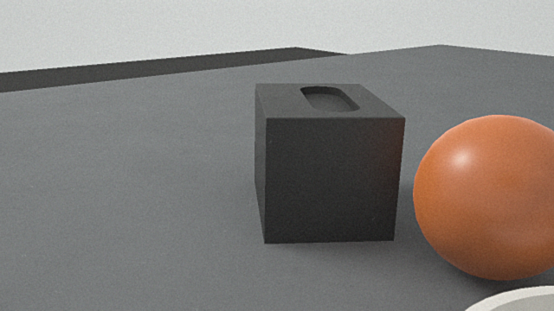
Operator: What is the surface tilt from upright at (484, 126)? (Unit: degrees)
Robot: 67 deg
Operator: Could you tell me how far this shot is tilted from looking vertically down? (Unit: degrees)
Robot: 72 deg
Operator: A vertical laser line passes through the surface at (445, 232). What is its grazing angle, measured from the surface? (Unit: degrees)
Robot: 14 deg
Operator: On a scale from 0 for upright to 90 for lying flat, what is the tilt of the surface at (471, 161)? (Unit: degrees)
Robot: 40 deg
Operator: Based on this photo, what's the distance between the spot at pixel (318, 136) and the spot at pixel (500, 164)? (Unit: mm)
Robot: 76 millimeters
